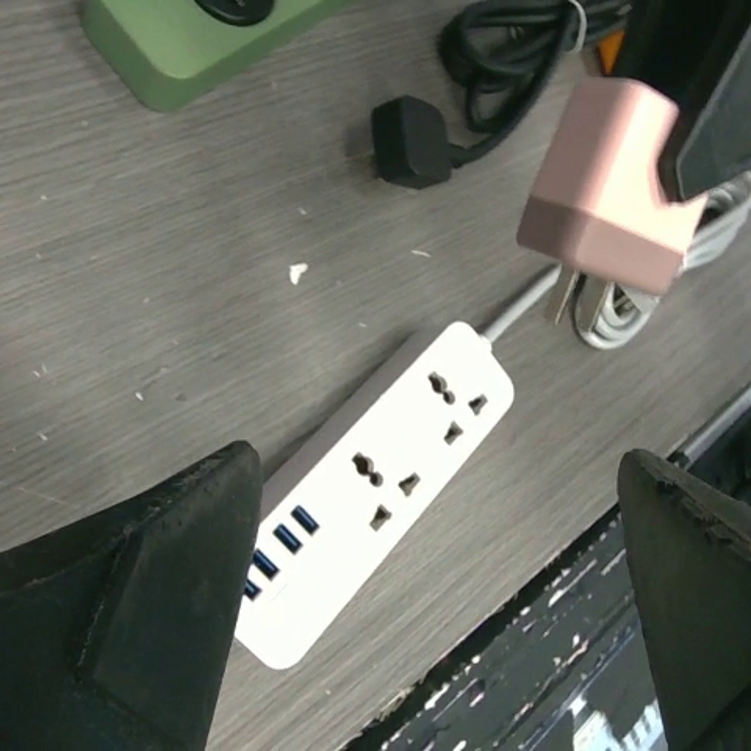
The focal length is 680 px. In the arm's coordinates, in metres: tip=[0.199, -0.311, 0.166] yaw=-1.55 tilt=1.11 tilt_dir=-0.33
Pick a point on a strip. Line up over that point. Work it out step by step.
Strip: at (380, 485)
Spot straight below the gripper: (233, 463)
Offset right in the image ~ 0.051 m
Offset up in the image ~ -0.009 m
Image right, in the arm's axes = (cos(yaw), sin(yaw)) = (cos(-1.55), sin(-1.55)) = (0.021, -1.000)
Image up, in the arm's axes = (-sin(yaw), cos(yaw)) = (1.000, 0.021)
Move = offset right * image right + offset up * image up = 0.051 * (0.021, -1.000) + (-0.009) * (1.000, 0.021) = (-0.008, -0.051) m
Target = tip + move = (0.199, -0.311) + (-0.008, -0.051) = (0.191, -0.362) m
Distance to move = sqrt((-0.008)**2 + (-0.051)**2) = 0.052 m
Already lined up (within 0.02 m)? 0.052 >= 0.02, so no
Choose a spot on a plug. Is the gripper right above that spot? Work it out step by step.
Plug: at (610, 190)
Spot straight below the gripper: (233, 463)
Offset right in the image ~ 0.034 m
Offset up in the image ~ 0.063 m
Image right, in the arm's axes = (cos(yaw), sin(yaw)) = (cos(-1.55), sin(-1.55)) = (0.021, -1.000)
Image up, in the arm's axes = (-sin(yaw), cos(yaw)) = (1.000, 0.021)
Move = offset right * image right + offset up * image up = 0.034 * (0.021, -1.000) + 0.063 * (1.000, 0.021) = (0.064, -0.033) m
Target = tip + move = (0.199, -0.311) + (0.064, -0.033) = (0.263, -0.344) m
Distance to move = sqrt(0.064**2 + (-0.033)**2) = 0.072 m
Lined up (within 0.02 m)? 0.072 >= 0.02, so no
